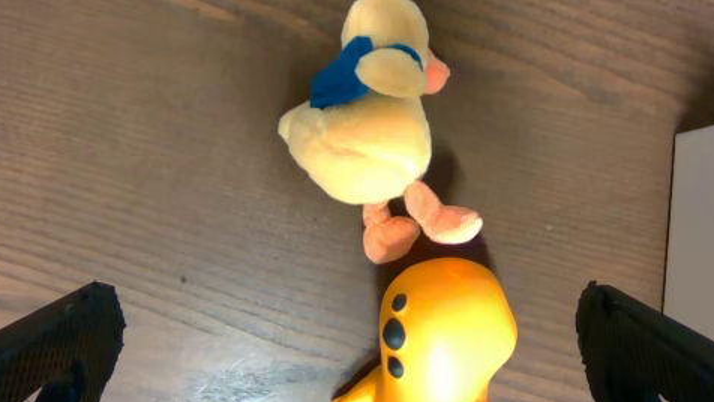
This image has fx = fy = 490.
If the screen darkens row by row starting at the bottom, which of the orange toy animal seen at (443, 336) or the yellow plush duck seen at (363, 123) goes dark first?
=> the orange toy animal
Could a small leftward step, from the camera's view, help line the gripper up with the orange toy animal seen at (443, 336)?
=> no
